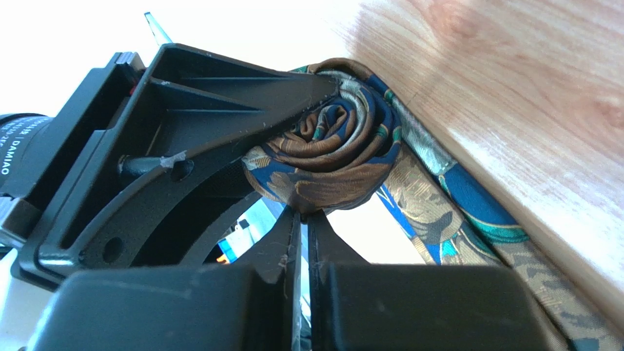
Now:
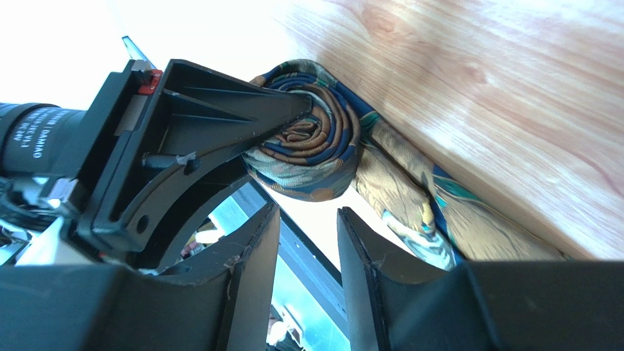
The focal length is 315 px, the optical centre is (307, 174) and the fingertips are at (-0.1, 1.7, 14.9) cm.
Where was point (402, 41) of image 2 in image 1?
[489, 53]
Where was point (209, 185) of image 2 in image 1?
[218, 199]
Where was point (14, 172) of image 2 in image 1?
out of view
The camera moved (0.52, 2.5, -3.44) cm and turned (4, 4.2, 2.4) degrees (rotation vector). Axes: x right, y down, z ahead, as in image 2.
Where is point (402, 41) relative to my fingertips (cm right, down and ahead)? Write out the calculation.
Match in image 1: (489, 53)
Lens distortion: small
Without the rotation = (489, 53) rotated by (-4, -4.2, -2.4) degrees = (451, 75)
Shift in x = 451 - 402 = 49 px
Pixels from centre = 451 - 307 = 144 px
Depth = (focal length * move right - pixels from centre * move ahead) / shift = (315 * 0.52 - 144 * (-3.44)) / 49 = (163.8 - (-495.36)) / 49 = 659.16 / 49 = 13.5 cm
Right of the camera = (x - centre x) * depth / focal length = (402 - 307) * 13.5 / 315 = 4.1 cm
Down from the camera = (y - centre y) * depth / focal length = (41 - 174) * 13.5 / 315 = -5.7 cm
Offset = (right, down, depth) - fingertips = (4.1, -5.7, 13.5) - (-0.1, 1.7, 14.9) = (4.2, -7.4, -1.4) cm
Would closing now pinch that exact spot? no
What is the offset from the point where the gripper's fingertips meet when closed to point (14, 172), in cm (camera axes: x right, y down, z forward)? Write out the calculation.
Match in image 1: out of view, so can't triangulate
Depth by eye ≈ 14.0 cm
Right of the camera ≈ -13.2 cm
Down from the camera ≈ -0.1 cm
Offset = (right, down, depth) - fingertips = (-13.2, -0.1, 14.0) - (-0.1, 1.7, 14.9) = (-13.1, -1.8, -0.9) cm
Would closing now pinch that exact spot? no
